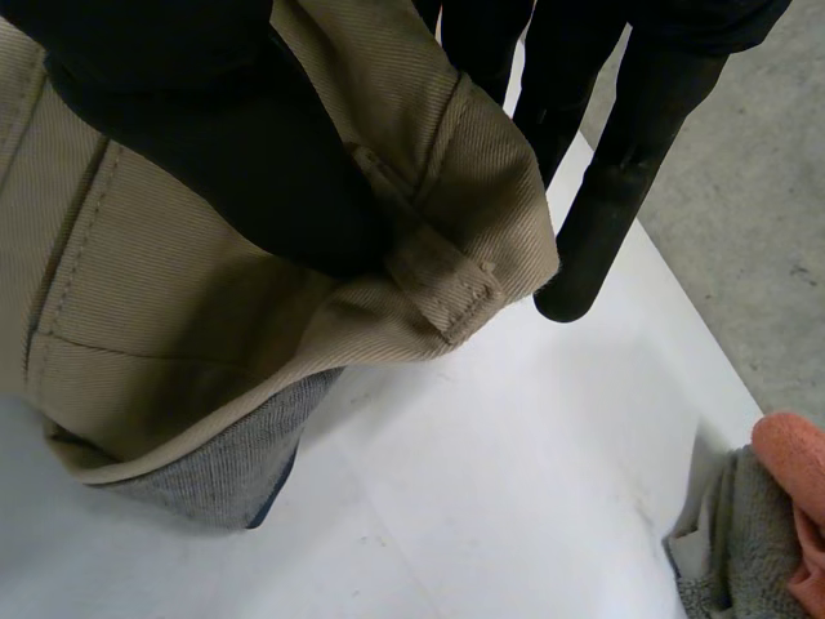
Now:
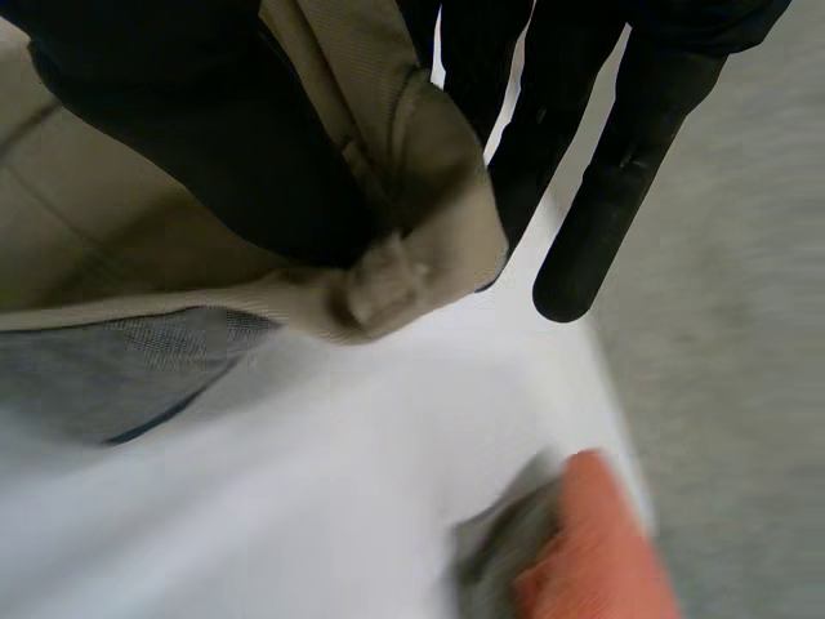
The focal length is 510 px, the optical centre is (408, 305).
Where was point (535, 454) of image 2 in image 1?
[697, 430]
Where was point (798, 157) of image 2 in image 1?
out of view
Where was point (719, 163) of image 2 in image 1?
[794, 67]
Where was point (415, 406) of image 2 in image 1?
[581, 406]
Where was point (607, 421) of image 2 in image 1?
[730, 379]
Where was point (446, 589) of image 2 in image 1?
out of view
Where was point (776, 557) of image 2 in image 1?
out of view
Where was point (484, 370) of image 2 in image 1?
[621, 349]
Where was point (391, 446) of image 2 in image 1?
[578, 461]
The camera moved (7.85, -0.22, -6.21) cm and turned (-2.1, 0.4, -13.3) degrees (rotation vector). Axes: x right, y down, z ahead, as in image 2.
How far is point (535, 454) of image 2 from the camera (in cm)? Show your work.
Same point in image 1: (697, 430)
Lens distortion: small
Corrected for the turn = (697, 430) rotated by (2.1, -0.4, 13.3) degrees = (656, 472)
Disparity in x = 656 − 535 = 121 px
Pixels from centre = 656 − 408 = 248 px
Depth = (focal length × move right − pixels from centre × move ahead) / disparity = (510 × 7.85 − 248 × (-6.21)) / 121 = (4003.5 − (-1540.08)) / 121 = 5543.58 / 121 = 45.8 cm
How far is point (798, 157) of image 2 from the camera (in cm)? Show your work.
Same point in image 1: out of view, so can't triangulate
Depth ≈ 50.5 cm
